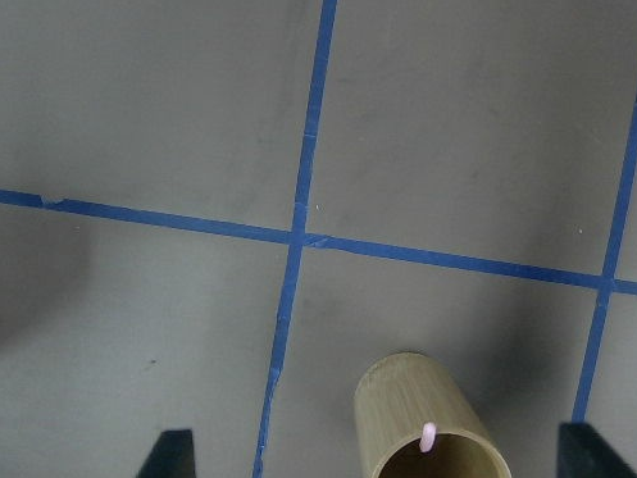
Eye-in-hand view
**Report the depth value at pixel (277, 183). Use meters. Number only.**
0.442

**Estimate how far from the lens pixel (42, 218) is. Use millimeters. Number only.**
446

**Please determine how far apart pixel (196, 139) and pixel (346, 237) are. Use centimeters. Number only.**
13.3

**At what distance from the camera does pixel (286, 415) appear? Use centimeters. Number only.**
46.6

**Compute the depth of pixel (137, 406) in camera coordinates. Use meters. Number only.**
0.465

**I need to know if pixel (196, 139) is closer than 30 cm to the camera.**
no

